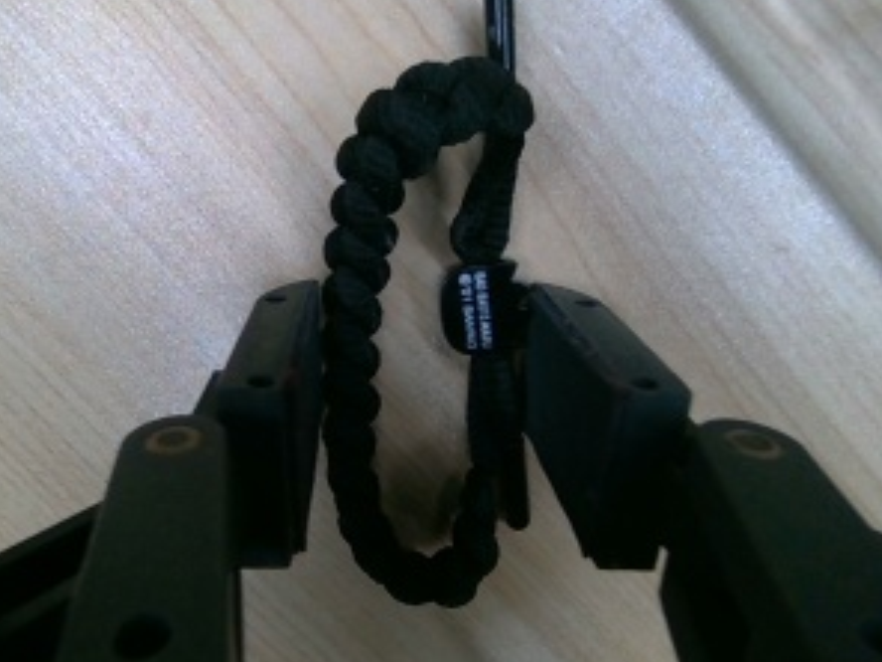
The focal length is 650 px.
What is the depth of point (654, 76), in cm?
9.9
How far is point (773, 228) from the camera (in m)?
0.10
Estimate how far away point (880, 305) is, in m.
0.10
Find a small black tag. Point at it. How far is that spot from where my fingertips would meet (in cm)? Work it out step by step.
Where the fingertips would meet: at (422, 350), depth ≈ 11.2 cm
Small black tag: at (481, 290), depth ≈ 9.0 cm
Ahead = object depth - fingertip depth = 9.0 - 11.2 = -2.2 cm
Right of the fingertips ≈ 0.6 cm
Down from the fingertips ≈ -1.0 cm
Distance = sqrt(ahead^2 + right^2 + down^2) = sqrt((-2.2)^2 + 0.6^2 + (-1.0)^2) = 2.5 cm
